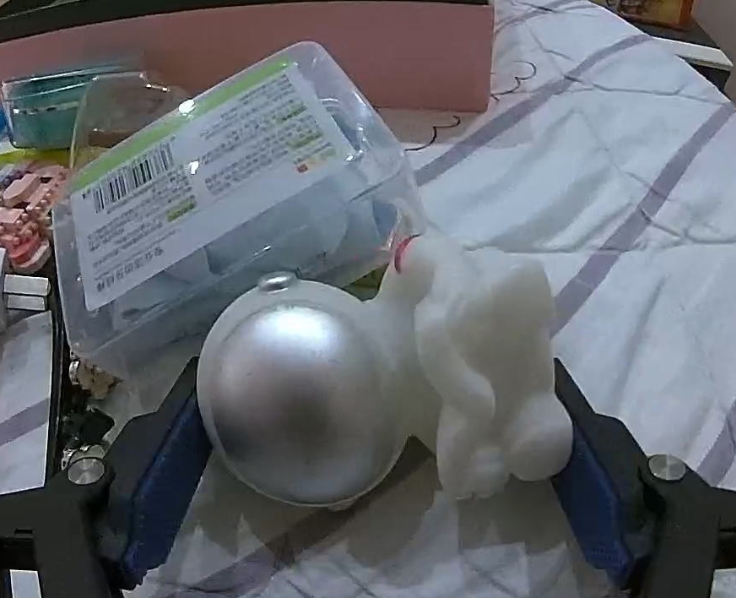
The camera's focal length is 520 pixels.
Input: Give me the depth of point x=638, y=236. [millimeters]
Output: around 146mm
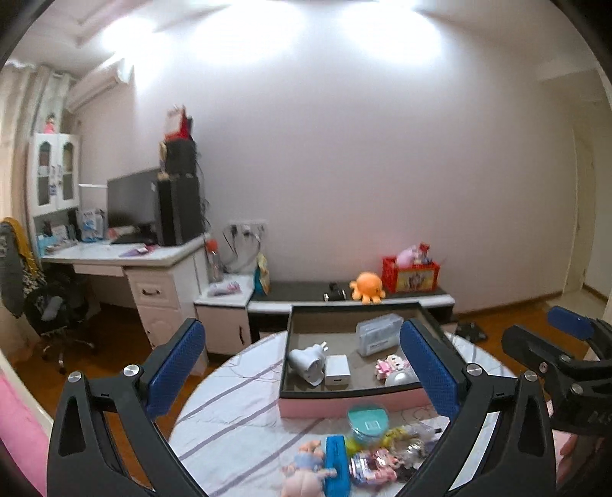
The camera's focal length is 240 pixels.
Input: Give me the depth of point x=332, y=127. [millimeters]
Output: around 1268mm
